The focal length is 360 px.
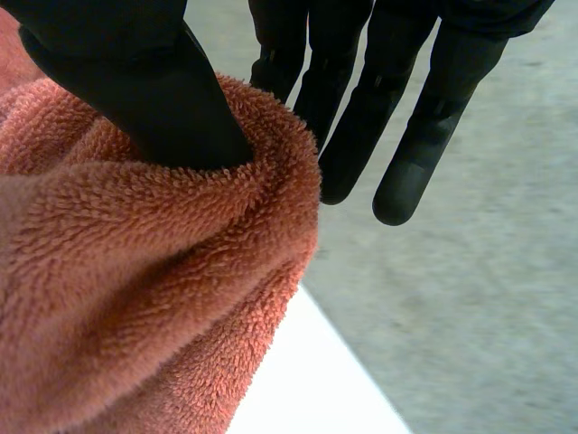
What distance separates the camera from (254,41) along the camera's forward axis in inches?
29.79

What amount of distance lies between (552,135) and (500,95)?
0.106 m

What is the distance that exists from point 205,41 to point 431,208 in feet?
1.975

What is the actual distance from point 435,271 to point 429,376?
20.0 centimetres

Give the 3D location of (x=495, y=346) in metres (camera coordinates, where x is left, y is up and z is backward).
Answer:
(-0.374, -0.237, -0.629)

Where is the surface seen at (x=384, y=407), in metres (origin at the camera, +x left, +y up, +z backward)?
(-0.184, -0.362, -0.662)

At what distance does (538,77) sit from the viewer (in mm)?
593

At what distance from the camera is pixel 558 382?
1.965ft

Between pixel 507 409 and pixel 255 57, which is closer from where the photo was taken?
pixel 507 409

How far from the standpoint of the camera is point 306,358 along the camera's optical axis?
548 millimetres

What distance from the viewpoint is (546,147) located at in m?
0.593

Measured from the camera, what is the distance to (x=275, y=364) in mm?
476

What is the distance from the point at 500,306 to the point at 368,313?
0.232 metres

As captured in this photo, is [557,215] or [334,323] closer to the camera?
[557,215]

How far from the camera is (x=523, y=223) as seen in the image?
0.608 meters

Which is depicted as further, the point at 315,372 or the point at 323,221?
the point at 323,221

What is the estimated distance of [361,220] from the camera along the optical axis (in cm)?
69.8
